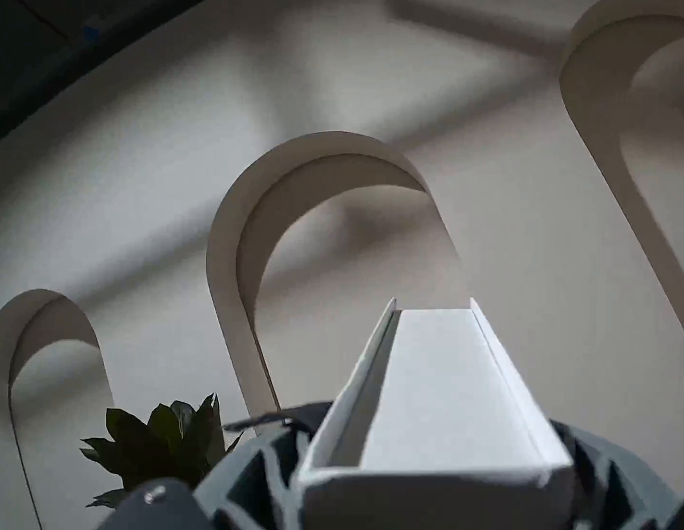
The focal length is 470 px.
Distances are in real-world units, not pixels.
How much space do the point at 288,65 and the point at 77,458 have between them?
1.733m

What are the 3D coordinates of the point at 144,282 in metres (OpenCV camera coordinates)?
(-0.694, 0.059, 1.715)

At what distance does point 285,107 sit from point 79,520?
180.3cm

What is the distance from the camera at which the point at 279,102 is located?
1.688 metres

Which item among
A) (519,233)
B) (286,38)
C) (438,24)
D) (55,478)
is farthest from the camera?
(55,478)

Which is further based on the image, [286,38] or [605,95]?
[286,38]

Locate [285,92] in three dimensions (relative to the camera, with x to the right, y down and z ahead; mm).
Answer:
(-207, -605, 1688)

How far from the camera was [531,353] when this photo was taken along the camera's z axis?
4.083 ft

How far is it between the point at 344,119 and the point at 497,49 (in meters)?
0.557

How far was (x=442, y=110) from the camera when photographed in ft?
4.852

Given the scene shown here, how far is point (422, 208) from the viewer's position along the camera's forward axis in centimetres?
162.5

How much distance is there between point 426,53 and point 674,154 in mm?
915

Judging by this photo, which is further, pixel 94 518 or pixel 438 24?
pixel 94 518

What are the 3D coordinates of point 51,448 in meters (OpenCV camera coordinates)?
(-1.232, 0.750, 1.943)

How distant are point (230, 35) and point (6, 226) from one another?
4.071 feet

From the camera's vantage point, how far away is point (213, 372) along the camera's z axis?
1555 mm

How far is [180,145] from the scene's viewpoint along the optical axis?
1.790 metres

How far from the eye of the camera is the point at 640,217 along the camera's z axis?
4.523 feet

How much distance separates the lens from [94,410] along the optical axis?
6.203 feet

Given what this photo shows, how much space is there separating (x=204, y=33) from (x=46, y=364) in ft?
4.945

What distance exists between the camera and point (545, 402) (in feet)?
3.957

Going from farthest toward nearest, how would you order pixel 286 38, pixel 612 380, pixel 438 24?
pixel 286 38
pixel 438 24
pixel 612 380

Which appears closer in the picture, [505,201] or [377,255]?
[505,201]
